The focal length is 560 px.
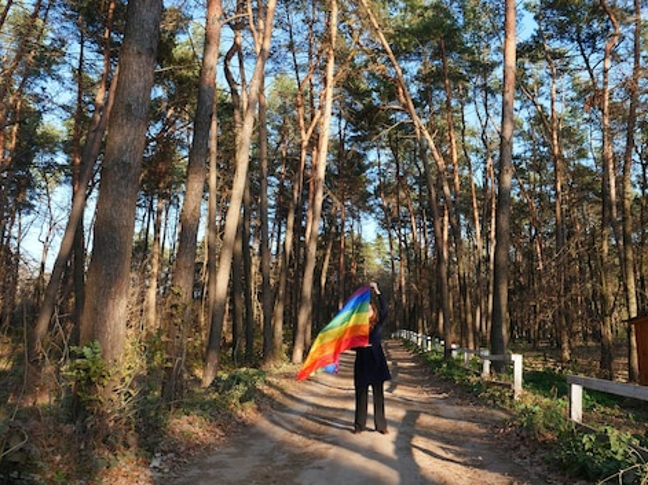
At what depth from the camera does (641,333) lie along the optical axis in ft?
44.5

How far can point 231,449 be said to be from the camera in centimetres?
738

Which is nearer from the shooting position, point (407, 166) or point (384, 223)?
point (407, 166)

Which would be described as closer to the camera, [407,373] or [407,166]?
[407,373]

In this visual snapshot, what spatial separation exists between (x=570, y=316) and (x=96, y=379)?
2049 cm

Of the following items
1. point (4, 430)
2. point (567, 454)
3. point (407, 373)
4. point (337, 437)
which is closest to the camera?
point (4, 430)

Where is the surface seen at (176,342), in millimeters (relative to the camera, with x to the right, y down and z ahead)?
(-2268, 1555, 8810)

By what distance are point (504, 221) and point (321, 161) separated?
860 centimetres

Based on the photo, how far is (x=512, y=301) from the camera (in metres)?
39.9

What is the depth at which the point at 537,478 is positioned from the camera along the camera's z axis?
18.3 feet

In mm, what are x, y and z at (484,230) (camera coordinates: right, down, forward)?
(9511, -733, 32380)

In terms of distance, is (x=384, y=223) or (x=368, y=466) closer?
(x=368, y=466)

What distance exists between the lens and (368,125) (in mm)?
24658

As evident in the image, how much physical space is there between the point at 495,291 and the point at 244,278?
1219 cm

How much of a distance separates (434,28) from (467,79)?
3.45 m

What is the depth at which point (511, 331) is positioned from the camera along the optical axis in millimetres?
44865

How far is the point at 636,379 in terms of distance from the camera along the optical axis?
15.7 metres

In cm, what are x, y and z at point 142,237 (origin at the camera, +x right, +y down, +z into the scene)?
(-1480, -45, 4677)

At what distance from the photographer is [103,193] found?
669 centimetres

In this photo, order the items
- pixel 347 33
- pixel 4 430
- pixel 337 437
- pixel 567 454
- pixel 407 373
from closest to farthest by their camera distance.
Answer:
pixel 4 430, pixel 567 454, pixel 337 437, pixel 407 373, pixel 347 33

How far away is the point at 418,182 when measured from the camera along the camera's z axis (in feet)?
112

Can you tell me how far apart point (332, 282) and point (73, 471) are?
51345 millimetres

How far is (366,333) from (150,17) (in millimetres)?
5024
